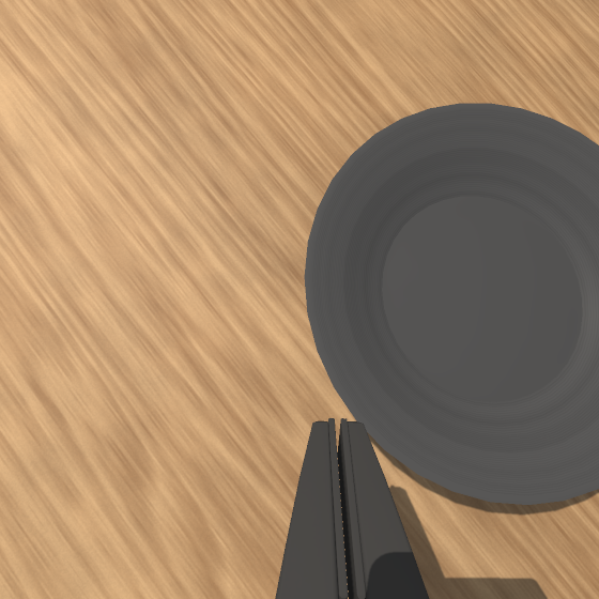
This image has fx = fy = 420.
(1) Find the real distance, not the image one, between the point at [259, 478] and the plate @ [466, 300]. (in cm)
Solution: 12.0 centimeters
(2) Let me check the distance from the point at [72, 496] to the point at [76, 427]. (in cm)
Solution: 2.6 centimeters
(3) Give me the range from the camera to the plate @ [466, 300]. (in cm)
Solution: 19.4 centimeters
